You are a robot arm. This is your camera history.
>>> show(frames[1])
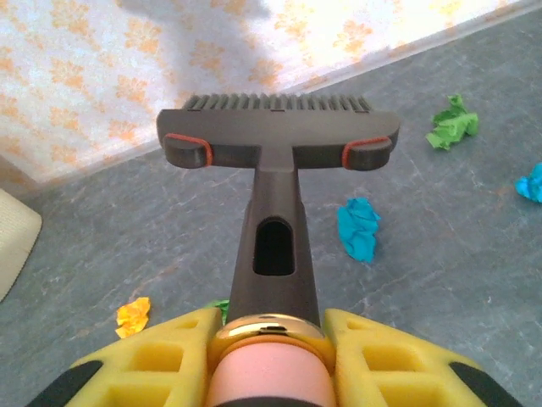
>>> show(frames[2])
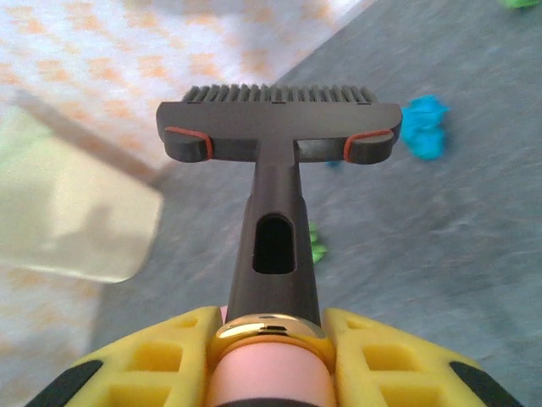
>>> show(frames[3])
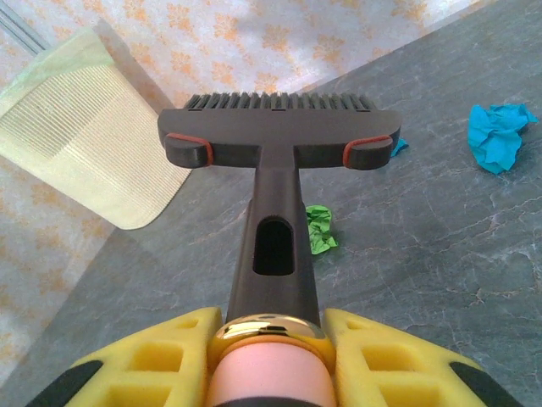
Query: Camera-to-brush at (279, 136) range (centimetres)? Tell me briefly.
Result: 17.5 cm, roughly.
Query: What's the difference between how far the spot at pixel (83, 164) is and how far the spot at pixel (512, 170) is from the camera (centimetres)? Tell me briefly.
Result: Looks like 31.1 cm.
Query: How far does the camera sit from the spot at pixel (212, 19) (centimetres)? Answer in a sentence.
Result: The camera is 59.1 cm from the spot at pixel (212, 19).
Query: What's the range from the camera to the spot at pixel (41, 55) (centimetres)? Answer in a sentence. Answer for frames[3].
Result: I'd estimate 50.8 cm.
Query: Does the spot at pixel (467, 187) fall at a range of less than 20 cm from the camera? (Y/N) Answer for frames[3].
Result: N.
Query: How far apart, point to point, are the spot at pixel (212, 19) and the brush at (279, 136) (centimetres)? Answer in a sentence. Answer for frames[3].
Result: The distance is about 52.0 cm.
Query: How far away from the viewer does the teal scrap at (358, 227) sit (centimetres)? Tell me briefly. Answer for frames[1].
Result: Around 33.6 cm.
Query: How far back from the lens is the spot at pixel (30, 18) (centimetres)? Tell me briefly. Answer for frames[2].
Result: Somewhere near 53.4 cm.
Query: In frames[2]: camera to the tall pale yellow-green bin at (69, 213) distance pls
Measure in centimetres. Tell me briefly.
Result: Depth: 56.4 cm.
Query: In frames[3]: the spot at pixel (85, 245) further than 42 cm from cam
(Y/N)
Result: Y.
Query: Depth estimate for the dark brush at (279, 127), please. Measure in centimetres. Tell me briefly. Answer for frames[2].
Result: 18.2 cm, roughly.
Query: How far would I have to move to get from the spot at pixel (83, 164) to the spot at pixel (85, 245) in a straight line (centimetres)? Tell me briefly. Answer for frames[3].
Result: ~28.8 cm
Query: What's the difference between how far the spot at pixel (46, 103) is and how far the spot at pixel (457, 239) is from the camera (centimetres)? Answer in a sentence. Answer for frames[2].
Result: I'd say 40.9 cm.
